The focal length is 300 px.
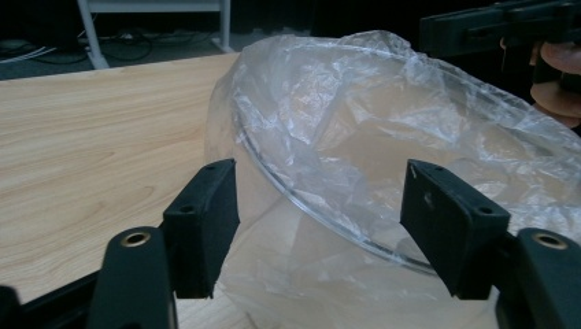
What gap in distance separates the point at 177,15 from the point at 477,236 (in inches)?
91.24

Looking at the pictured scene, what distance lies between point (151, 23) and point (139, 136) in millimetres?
2019

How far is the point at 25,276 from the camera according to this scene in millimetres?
205

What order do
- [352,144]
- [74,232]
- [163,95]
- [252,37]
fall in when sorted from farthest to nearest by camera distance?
1. [252,37]
2. [163,95]
3. [74,232]
4. [352,144]

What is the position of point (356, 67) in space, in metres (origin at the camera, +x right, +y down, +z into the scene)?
(0.047, -0.067, 0.206)

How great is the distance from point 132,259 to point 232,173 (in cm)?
4.2

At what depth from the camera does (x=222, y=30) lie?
1.917m

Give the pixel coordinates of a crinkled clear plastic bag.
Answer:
(356, 103)

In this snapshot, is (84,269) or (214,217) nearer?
(214,217)

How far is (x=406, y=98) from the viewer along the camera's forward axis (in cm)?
21.0

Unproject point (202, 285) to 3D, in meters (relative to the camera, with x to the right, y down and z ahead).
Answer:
(-0.021, 0.030, 0.072)

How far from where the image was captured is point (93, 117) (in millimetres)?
335

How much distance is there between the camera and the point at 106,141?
310mm

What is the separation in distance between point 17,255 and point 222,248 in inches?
8.82

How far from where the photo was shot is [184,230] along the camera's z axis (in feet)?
0.224

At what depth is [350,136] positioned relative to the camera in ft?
0.662

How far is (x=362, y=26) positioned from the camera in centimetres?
117.8

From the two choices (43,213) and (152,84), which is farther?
(152,84)
